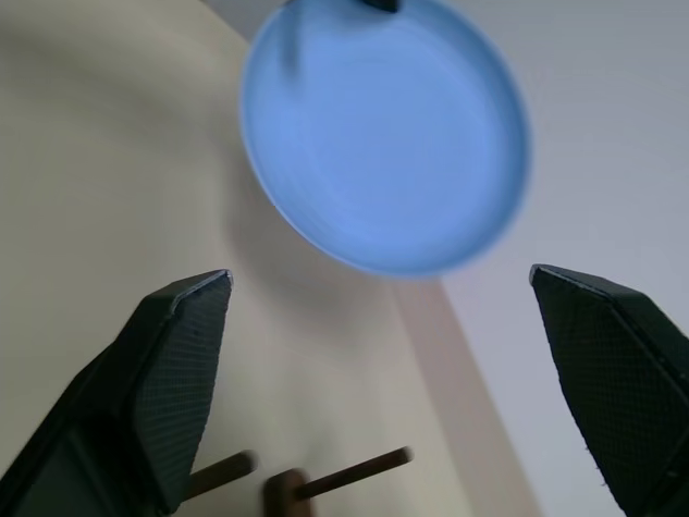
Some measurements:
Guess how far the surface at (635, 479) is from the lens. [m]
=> 0.067 m
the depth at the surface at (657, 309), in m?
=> 0.071 m
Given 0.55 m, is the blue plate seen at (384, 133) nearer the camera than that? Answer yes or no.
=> Yes
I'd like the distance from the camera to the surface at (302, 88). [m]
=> 0.281 m
